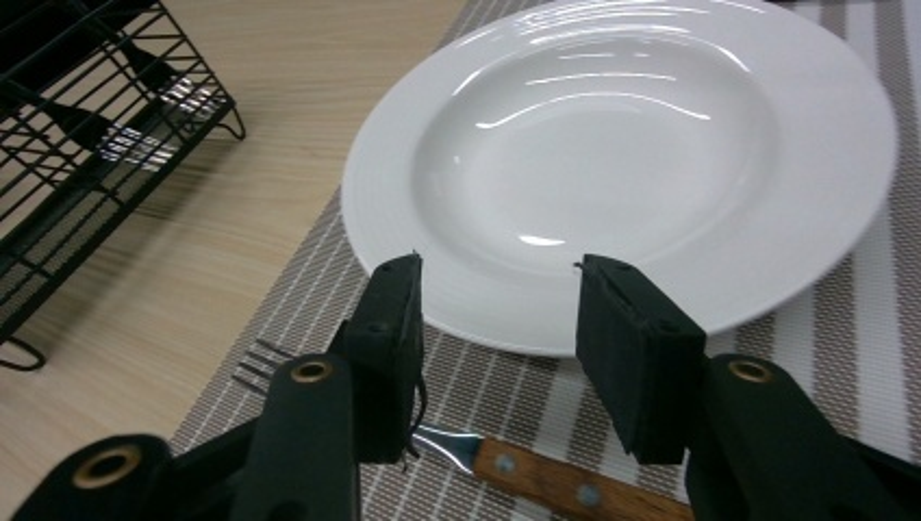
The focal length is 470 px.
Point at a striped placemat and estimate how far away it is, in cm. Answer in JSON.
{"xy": [839, 337], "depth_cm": 15.6}
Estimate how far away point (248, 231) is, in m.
0.278
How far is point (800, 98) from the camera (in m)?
0.181
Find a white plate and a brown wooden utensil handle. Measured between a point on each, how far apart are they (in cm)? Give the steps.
White plate: pixel (657, 135), depth ≈ 22.4 cm
Brown wooden utensil handle: pixel (574, 491), depth ≈ 14.2 cm
Difference in the image plane ≈ 14.2 cm
Depth difference = 22.4 − 14.2 = 8.2 cm
Distance = √(difference in the image plane² + depth difference²) = √(14.2² + 8.2²) = 16.4 cm
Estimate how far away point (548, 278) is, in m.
0.185
